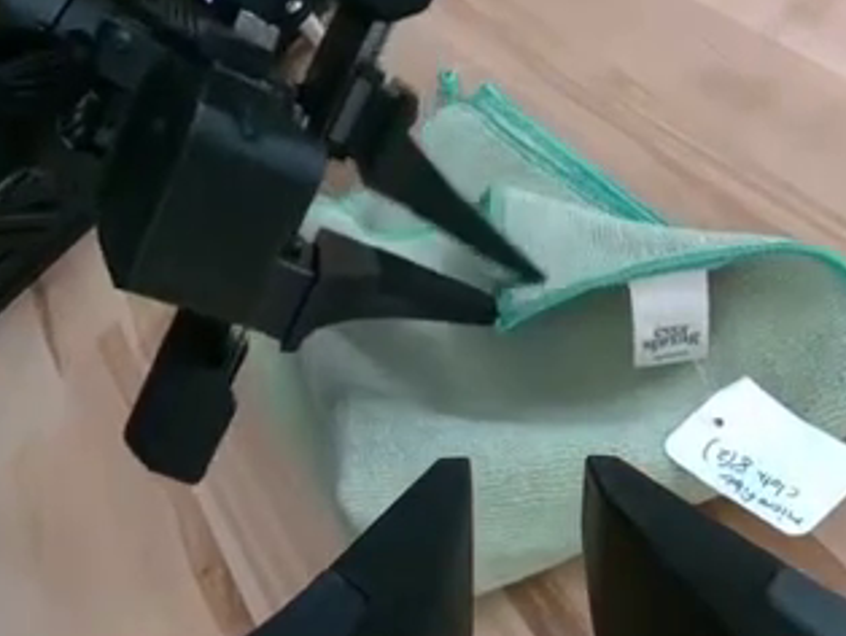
The true width of the white paper tag seen at (769, 456) is 3.3 cm.
The span of the white paper tag seen at (769, 456) along its longest direction is 4.9 cm.
